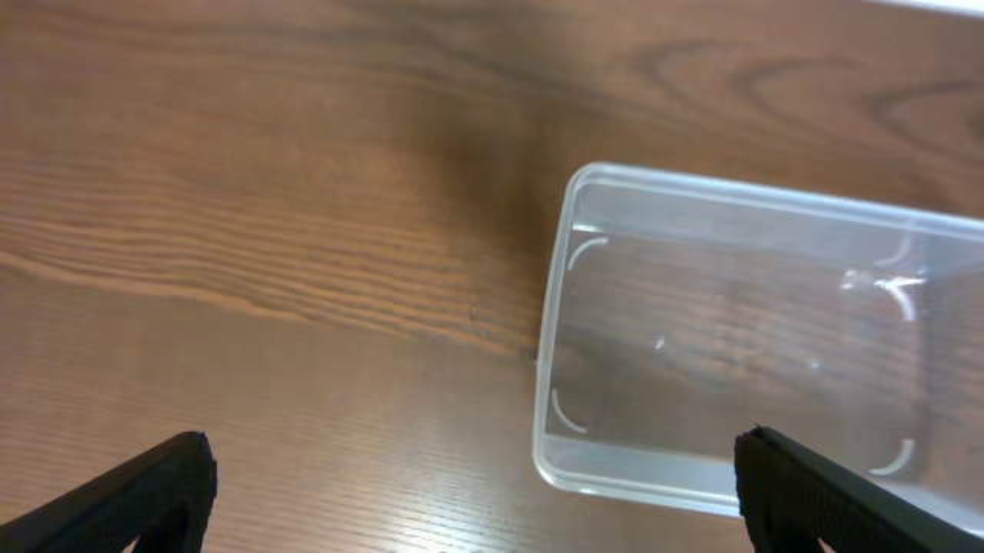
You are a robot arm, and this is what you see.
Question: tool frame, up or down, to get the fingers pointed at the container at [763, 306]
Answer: down

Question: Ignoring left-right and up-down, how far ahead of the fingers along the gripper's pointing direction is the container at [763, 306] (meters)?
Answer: ~0.266 m

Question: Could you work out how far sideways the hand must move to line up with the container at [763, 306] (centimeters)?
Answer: right 20.8 cm

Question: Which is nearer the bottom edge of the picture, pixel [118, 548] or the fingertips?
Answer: pixel [118, 548]

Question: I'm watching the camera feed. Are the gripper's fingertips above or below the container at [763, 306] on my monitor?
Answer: below

